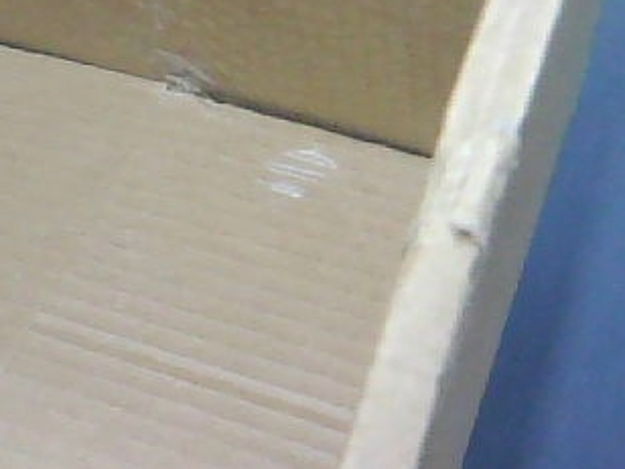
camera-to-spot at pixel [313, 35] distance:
33 cm.
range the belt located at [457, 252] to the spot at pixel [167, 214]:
26 cm.
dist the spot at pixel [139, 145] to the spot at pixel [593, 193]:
25 cm.
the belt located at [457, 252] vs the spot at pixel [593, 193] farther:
The spot at pixel [593, 193].
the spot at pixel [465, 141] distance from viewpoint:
11 cm.
